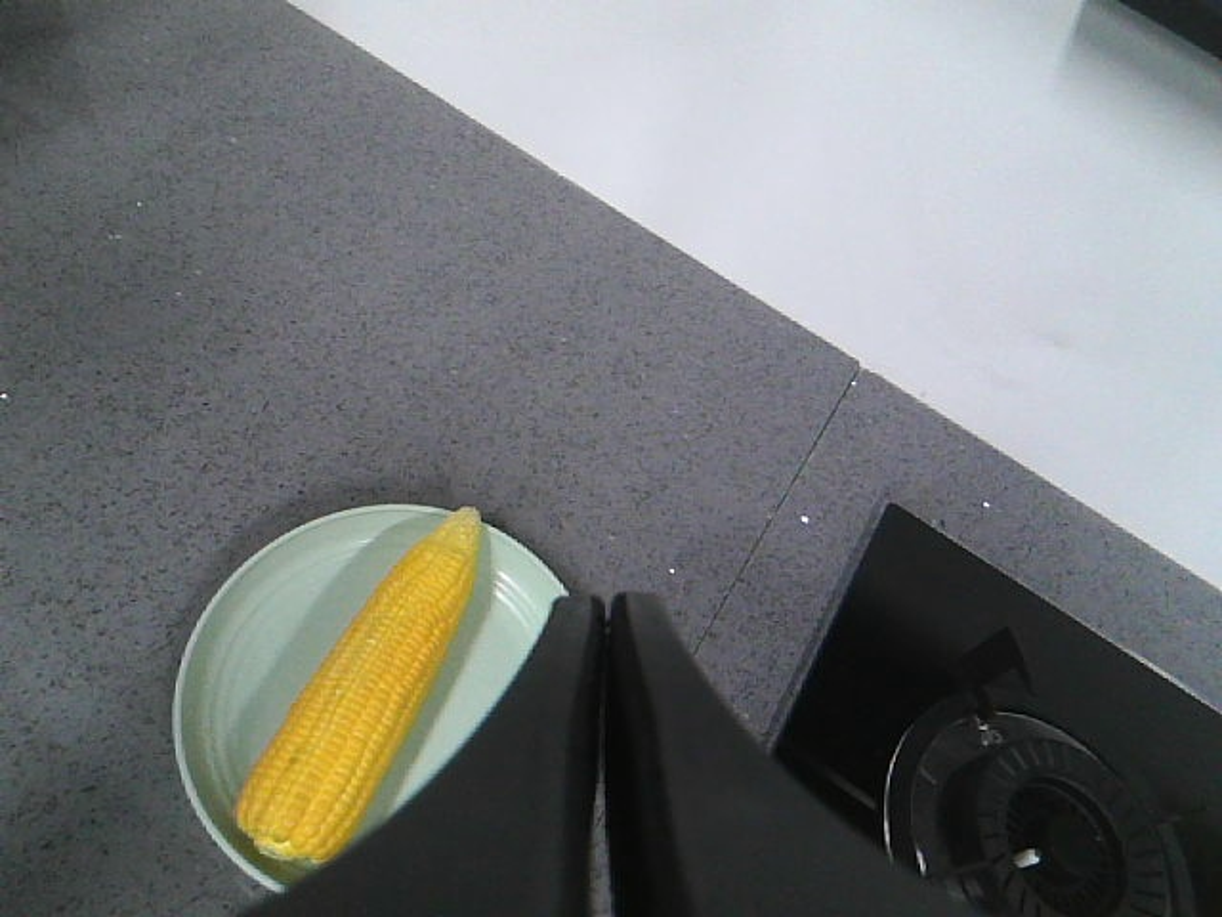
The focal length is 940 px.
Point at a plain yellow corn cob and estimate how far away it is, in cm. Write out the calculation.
Pixel: (308, 793)
Opposite edges: (275, 855), (457, 510)
Size in the image = sqrt((457 - 275)^2 + (855 - 510)^2) = 390 px
True size ≈ 17.6 cm
Depth = focal length * true size / size in the image = 940 * 17.6 / 390 = 42.4 cm
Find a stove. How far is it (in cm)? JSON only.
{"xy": [1012, 755], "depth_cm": 50.0}
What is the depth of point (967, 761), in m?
0.51
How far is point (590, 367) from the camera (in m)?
0.62
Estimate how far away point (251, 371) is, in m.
0.55
